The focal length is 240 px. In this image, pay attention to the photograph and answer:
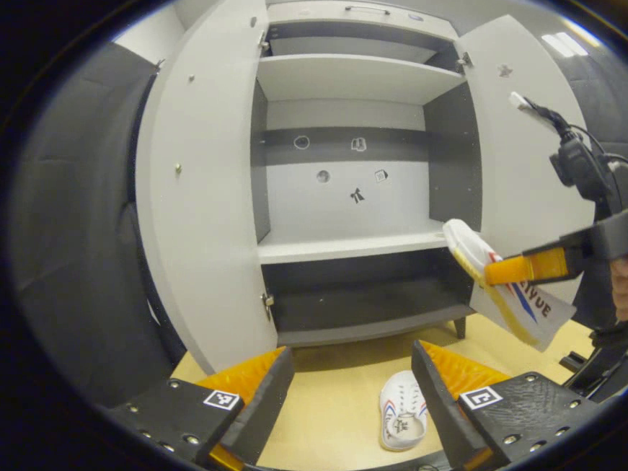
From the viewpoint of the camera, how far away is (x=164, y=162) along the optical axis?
0.13 meters

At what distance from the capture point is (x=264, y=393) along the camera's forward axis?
8.8cm

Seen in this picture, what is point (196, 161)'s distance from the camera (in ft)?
0.58

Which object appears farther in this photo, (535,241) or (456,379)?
(535,241)

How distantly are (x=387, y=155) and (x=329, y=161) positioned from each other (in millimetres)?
162

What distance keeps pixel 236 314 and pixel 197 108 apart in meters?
0.25

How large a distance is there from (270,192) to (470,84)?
600 millimetres

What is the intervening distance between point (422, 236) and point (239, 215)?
14.20 inches

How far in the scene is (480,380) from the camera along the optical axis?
6.9 cm

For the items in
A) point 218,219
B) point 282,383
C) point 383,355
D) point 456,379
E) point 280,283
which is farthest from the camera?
point 280,283

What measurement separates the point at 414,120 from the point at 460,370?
691 millimetres

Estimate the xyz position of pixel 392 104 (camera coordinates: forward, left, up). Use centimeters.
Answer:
(53.7, -21.3, 43.3)

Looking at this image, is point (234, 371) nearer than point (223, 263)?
Yes

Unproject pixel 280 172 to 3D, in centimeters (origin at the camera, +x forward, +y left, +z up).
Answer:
(57.7, 9.2, 18.4)

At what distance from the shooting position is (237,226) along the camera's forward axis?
0.30m

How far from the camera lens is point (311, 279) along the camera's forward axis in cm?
64.6

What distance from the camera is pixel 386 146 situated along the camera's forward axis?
0.57m

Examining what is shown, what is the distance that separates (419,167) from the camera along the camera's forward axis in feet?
1.91

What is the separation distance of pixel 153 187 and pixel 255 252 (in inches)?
10.66

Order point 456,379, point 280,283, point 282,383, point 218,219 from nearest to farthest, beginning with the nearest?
1. point 456,379
2. point 282,383
3. point 218,219
4. point 280,283

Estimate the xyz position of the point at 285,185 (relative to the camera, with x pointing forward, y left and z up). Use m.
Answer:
(0.587, 0.076, 0.146)

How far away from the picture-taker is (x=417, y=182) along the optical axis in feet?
1.95
